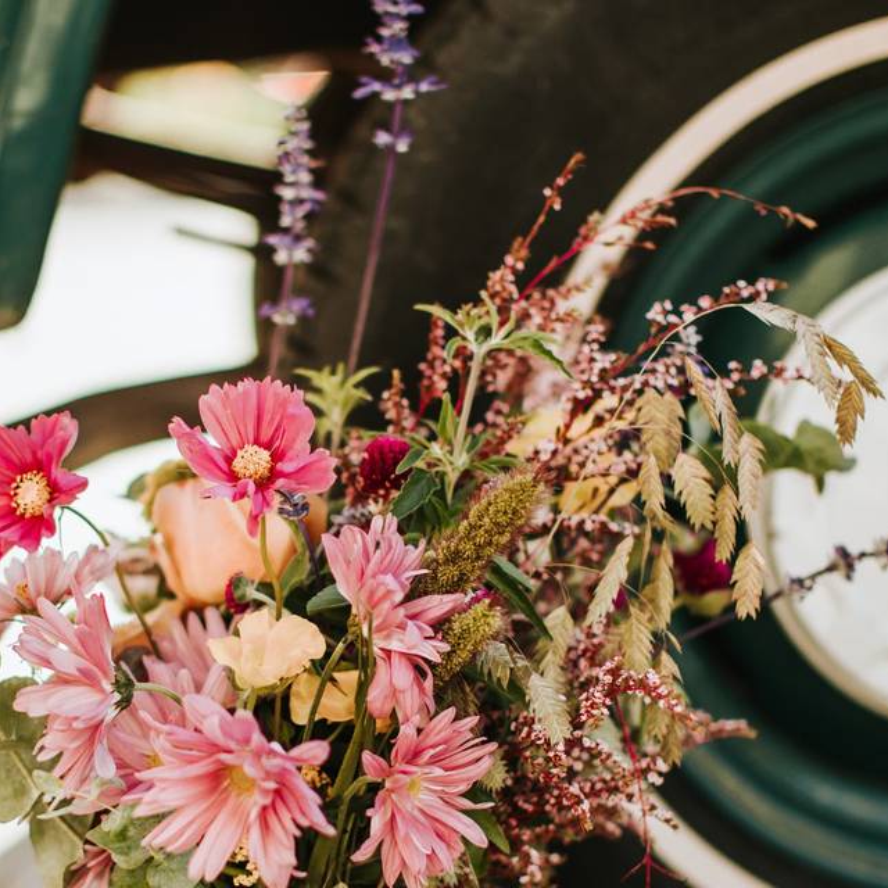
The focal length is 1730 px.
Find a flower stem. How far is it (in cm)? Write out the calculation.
Location: (376, 239)
Edge pixels: (351, 372), (401, 100)
Size in the image = √((401 - 351)² + (372 - 100)²) = 277 px
Physical size ≈ 11.5 cm
Distance from the camera = focal length · physical size / size in the image = 1730 · 11.5 / 277 = 71.8 cm
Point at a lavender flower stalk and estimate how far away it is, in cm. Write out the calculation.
Location: (293, 228)
Edge pixels: (271, 375), (301, 108)
Size in the image = √((301 - 271)² + (375 - 108)²) = 269 px
Physical size ≈ 10.8 cm
Distance from the camera = focal length · physical size / size in the image = 1730 · 10.8 / 269 = 69.5 cm
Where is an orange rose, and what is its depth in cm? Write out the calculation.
Location: (215, 541)
Edge pixels: (150, 544), (319, 537)
Size in the image = √((319 - 150)² + (544 - 537)²) = 169 px
Physical size ≈ 6.3 cm
Distance from the camera = focal length · physical size / size in the image = 1730 · 6.3 / 169 = 64.5 cm
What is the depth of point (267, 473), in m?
0.553
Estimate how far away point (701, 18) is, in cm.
79.0
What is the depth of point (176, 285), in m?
1.159
